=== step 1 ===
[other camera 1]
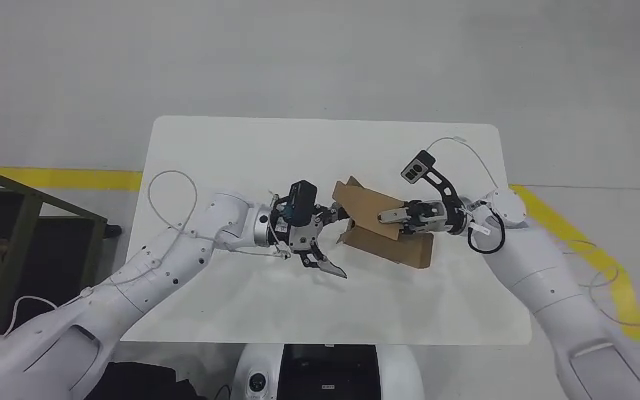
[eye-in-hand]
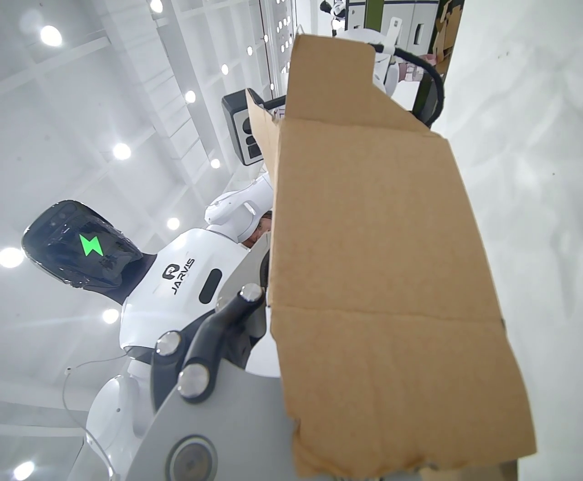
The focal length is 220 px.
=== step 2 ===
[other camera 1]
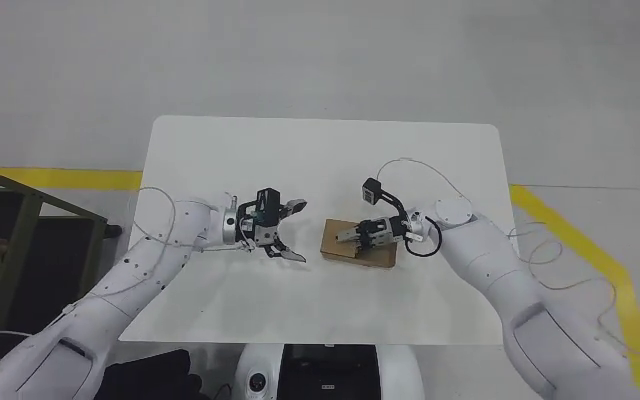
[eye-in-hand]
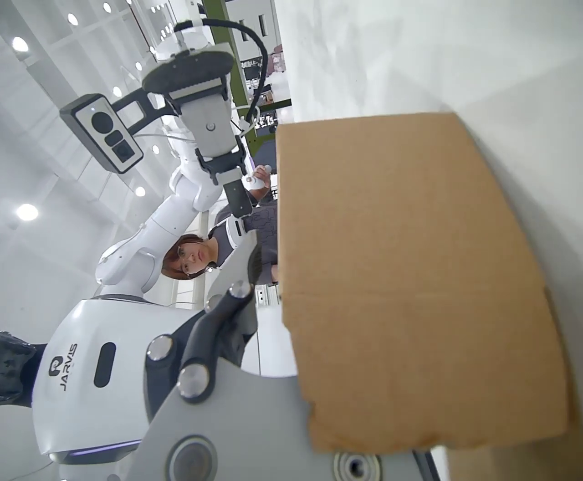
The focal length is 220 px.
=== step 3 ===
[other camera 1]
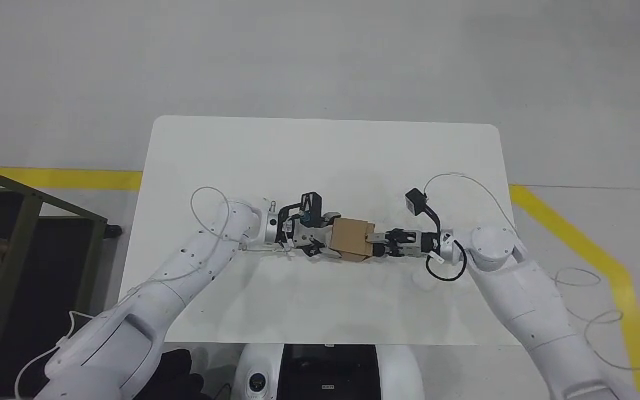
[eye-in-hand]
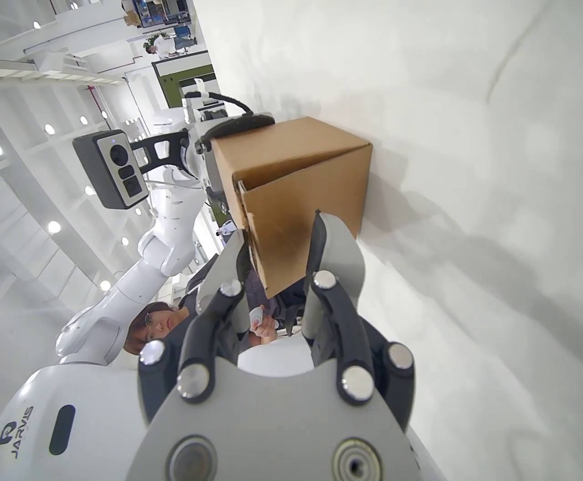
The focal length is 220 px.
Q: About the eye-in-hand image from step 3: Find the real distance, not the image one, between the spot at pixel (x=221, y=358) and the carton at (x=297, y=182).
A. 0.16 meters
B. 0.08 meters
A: B
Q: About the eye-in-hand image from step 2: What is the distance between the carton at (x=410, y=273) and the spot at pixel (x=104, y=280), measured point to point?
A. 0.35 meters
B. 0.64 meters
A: B
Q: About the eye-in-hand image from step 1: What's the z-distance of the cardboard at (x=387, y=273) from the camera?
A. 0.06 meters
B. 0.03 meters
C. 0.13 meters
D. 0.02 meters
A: A
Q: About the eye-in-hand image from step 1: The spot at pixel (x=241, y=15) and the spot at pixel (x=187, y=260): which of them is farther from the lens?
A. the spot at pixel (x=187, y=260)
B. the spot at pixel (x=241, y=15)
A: B
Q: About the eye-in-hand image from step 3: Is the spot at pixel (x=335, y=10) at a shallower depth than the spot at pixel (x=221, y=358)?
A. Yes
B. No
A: B
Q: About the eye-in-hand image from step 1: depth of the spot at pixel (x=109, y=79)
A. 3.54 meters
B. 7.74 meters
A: A
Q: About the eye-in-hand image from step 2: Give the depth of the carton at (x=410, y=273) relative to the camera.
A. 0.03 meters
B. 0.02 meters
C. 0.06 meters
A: C
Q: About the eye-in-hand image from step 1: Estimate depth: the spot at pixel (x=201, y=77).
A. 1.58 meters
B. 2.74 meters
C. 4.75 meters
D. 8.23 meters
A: C
